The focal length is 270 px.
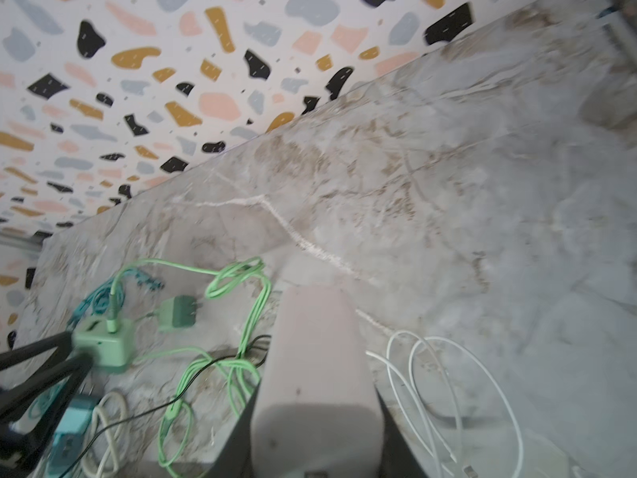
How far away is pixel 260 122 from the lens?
0.453 meters

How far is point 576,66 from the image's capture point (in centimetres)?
26.7

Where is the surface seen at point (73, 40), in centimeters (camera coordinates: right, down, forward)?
(-29.8, -22.5, 31.9)

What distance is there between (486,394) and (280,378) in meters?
0.237

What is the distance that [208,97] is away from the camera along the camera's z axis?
1.323 feet

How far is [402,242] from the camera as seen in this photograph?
29.1 cm

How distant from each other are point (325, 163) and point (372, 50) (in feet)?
0.506

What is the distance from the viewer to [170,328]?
368 millimetres

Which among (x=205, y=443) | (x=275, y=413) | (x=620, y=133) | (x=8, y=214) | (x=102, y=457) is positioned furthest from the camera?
(x=8, y=214)

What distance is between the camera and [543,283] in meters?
0.229

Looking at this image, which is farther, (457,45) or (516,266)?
(457,45)

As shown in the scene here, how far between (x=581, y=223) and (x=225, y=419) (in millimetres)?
409

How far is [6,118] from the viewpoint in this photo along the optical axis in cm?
40.0

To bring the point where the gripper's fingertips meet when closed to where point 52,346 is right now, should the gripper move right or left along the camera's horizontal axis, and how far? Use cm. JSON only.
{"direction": "left", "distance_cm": 23.7}

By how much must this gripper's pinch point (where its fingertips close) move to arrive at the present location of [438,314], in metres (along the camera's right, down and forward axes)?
(0.115, 0.016, 0.161)

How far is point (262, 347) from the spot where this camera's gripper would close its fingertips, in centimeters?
25.1

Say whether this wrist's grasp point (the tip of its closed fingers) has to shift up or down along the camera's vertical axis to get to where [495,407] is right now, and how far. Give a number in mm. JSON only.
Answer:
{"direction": "down", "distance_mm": 78}

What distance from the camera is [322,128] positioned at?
0.388m

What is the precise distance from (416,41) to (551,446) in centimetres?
41.9

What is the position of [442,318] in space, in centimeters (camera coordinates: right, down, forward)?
(11.7, 7.0, 25.4)

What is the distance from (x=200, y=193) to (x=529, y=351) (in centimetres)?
48.0

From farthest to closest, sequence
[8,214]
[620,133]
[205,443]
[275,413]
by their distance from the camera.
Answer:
[8,214] > [205,443] > [620,133] > [275,413]

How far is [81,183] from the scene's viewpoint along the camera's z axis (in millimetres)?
544

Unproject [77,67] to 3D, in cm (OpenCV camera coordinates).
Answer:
(-31.9, -21.1, 34.7)

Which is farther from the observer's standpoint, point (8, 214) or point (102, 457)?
point (8, 214)

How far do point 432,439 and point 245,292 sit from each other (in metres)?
0.255

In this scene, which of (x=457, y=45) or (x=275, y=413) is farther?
(x=457, y=45)
